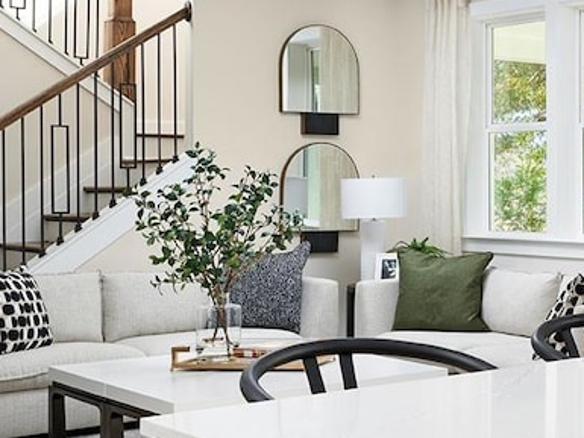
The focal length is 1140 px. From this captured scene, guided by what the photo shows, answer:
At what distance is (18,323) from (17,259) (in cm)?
156

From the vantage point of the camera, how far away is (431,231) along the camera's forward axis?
23.2ft

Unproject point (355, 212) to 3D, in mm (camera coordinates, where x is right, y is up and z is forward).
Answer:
(364, 35, 6551)

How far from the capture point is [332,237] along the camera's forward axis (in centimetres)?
716

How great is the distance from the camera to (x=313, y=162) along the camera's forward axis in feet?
23.3

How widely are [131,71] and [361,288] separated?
96.0 inches

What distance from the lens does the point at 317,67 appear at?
7.12 m

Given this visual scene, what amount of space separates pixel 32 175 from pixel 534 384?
18.5 ft

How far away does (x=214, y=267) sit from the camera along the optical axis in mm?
4453

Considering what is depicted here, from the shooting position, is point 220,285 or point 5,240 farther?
point 5,240

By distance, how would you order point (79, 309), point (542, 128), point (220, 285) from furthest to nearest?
point (542, 128) > point (79, 309) > point (220, 285)

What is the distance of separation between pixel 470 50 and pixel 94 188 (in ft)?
7.97

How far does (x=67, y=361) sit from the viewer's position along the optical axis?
515 cm

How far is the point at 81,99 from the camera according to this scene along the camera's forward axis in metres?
7.31

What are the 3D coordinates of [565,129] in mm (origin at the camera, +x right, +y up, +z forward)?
(1540, 506, 6523)

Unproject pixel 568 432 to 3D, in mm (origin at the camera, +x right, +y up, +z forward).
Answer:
(353, -274, 1485)

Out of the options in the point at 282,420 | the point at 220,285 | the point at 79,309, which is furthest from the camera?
the point at 79,309

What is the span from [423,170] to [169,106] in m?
2.01

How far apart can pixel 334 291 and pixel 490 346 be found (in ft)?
3.16

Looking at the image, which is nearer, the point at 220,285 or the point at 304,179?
the point at 220,285

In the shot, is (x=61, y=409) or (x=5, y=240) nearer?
(x=61, y=409)

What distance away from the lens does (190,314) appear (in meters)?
6.09

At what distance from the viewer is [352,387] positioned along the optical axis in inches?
83.6
